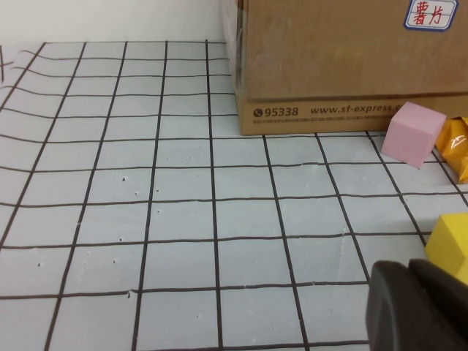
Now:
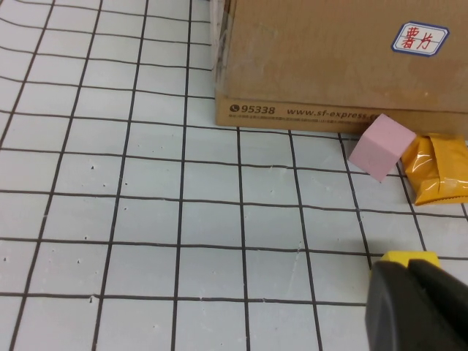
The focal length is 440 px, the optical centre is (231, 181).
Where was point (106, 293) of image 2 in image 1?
[144, 288]
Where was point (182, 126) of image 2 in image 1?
[208, 139]
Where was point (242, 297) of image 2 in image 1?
[289, 282]
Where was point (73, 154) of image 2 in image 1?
[104, 170]
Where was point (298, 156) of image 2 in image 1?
[328, 153]
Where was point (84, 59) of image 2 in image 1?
[111, 96]
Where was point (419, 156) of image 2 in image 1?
[453, 139]
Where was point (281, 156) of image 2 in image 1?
[310, 154]
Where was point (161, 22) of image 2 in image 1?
[180, 63]
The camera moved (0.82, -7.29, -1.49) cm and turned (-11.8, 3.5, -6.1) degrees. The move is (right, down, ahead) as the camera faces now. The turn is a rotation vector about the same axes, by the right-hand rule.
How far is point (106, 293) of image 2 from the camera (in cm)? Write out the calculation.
Match in image 1: (144, 288)
Lens distortion: small
With the camera's turn undone = (144, 288) rotated by (11.8, -3.5, 6.1) degrees = (112, 185)
Parallax in y = 185 - 293 = -108 px
Pixels from centre = 185 - 181 = 4 px
Depth = (focal length * move down - pixels from centre * move ahead) / parallax = (440 * (-7.29) - 4 * (-1.49)) / (-108) = (-3207.6 - (-5.96)) / (-108) = -3201.64 / (-108) = 29.6 cm
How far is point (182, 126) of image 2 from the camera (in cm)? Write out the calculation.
Match in image 1: (208, 139)
Lens distortion: small
With the camera's turn undone = (208, 139) rotated by (11.8, -3.5, 6.1) degrees = (189, 40)
Parallax in y = 40 - 126 = -86 px
Pixels from centre = 40 - 181 = -141 px
Depth = (focal length * move down - pixels from centre * move ahead) / parallax = (440 * (-7.29) - (-141) * (-1.49)) / (-86) = (-3207.6 - 210.09) / (-86) = -3417.69 / (-86) = 39.7 cm
